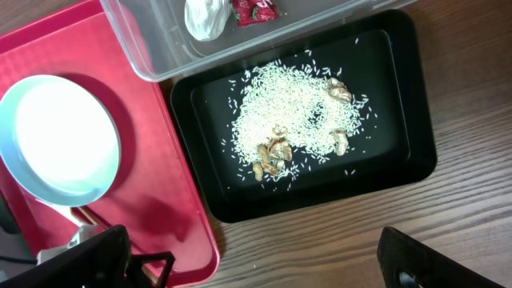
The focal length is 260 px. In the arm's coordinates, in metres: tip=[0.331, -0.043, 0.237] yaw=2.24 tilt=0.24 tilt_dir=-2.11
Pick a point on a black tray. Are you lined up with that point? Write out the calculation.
Black tray: at (379, 61)
Going straight down, the gripper lands at: (270, 132)
Error right in the image ~ 0.124 m
Error up in the image ~ 0.086 m
Image right, in the arm's axes = (cos(yaw), sin(yaw)) = (cos(2.24), sin(2.24)) = (-0.620, 0.784)
Image up, in the arm's axes = (-sin(yaw), cos(yaw)) = (-0.784, -0.620)
Move = error right * image right + error up * image up = 0.124 * (-0.620, 0.784) + 0.086 * (-0.784, -0.620) = (-0.144, 0.044) m
Goal = tip + move = (0.331, -0.043) + (-0.144, 0.044) = (0.187, 0.001) m
Length of the move = sqrt((-0.144)**2 + 0.044**2) = 0.151 m
Lined up (within 0.02 m)? 0.151 >= 0.02, so no
